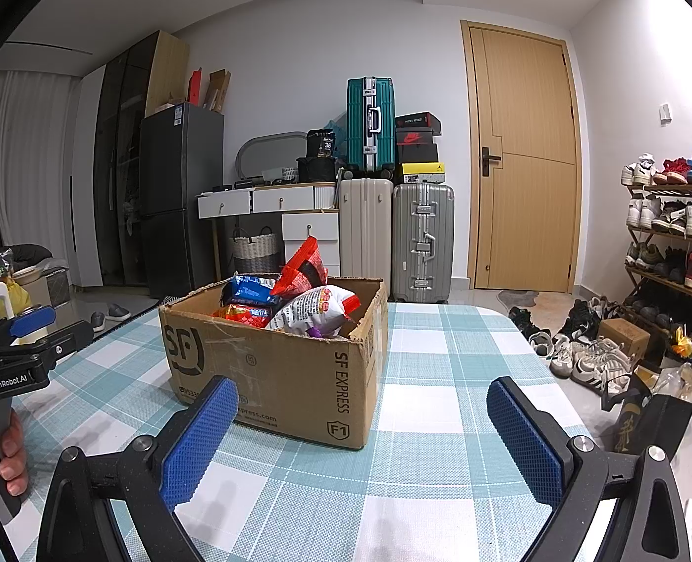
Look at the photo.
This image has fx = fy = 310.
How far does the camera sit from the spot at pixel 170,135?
1.71 m
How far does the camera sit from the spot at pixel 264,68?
1.98 m
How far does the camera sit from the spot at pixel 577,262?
1.93 m
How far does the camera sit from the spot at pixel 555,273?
2.00 m
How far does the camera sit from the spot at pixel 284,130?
2.09 m
